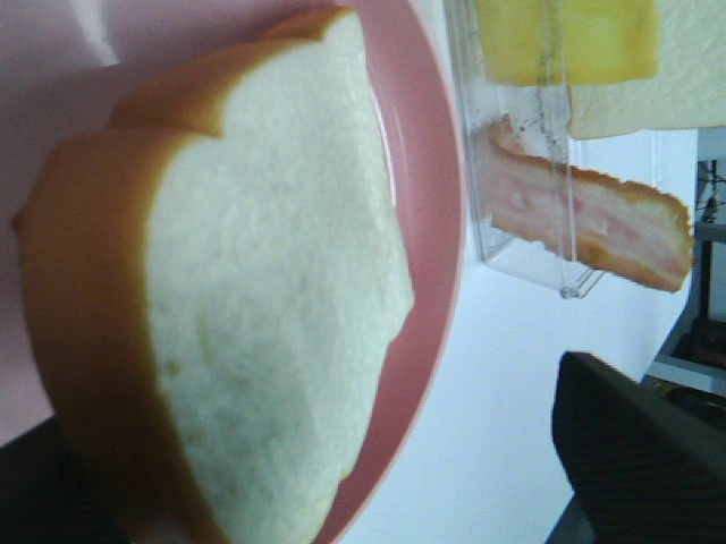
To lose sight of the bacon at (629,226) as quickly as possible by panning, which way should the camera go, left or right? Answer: left
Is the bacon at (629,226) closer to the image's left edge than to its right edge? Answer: no
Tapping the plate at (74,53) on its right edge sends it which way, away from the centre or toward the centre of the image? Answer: away from the centre
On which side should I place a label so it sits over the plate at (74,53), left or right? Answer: left
